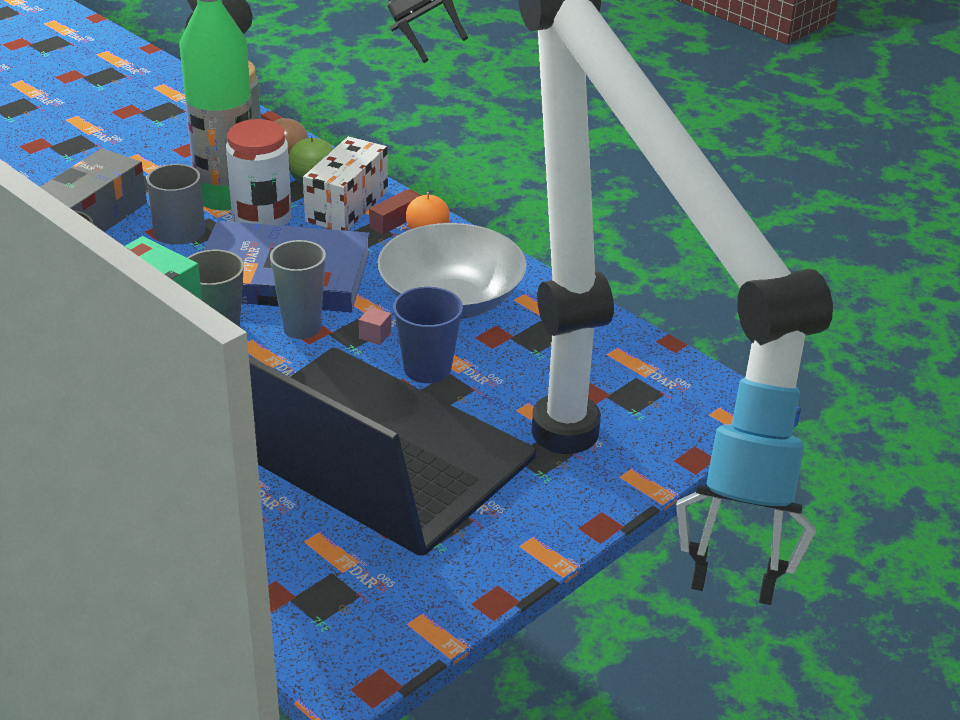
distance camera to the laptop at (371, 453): 1.46 m.
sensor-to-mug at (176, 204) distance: 1.98 m.
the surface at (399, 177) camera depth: 3.62 m.
